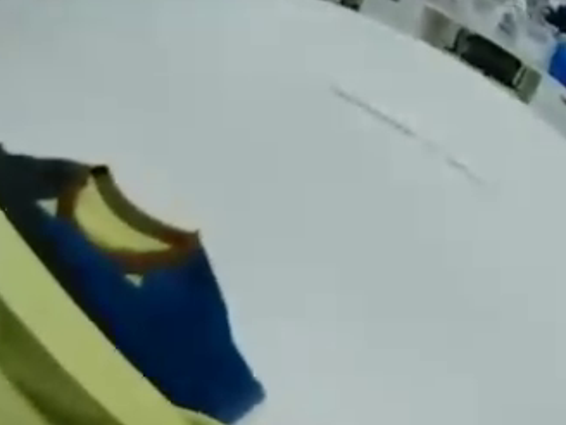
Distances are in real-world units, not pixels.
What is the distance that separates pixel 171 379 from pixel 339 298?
0.131 metres

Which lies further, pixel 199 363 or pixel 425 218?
pixel 425 218

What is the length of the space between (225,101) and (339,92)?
0.171 meters

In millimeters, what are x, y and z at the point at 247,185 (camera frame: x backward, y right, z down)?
(-323, -31, -24)

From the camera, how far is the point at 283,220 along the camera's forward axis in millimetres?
300

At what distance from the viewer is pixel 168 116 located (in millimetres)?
384

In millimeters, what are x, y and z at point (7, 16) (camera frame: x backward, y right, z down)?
(-753, -751, -655)

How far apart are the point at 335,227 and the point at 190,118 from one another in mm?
200

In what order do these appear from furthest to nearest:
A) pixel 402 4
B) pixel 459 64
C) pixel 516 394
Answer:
pixel 402 4 → pixel 459 64 → pixel 516 394

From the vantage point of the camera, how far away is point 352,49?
677 millimetres

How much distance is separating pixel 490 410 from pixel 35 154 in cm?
47.2

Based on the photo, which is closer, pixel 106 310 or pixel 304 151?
pixel 106 310

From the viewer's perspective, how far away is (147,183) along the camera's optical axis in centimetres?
30.3

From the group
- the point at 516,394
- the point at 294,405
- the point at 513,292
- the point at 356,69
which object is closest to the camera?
the point at 294,405

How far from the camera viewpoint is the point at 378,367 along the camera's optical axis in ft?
0.740

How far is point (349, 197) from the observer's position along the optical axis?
1.112 ft

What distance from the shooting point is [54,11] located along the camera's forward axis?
2.418 ft

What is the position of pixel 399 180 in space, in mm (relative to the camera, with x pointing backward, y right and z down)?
(-379, 124, -38)

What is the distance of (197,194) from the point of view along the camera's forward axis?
0.303m

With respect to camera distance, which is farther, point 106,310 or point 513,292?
point 513,292

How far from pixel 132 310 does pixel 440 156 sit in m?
0.405

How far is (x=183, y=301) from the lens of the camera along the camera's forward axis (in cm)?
22.7

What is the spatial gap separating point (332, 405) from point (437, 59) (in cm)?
87.1
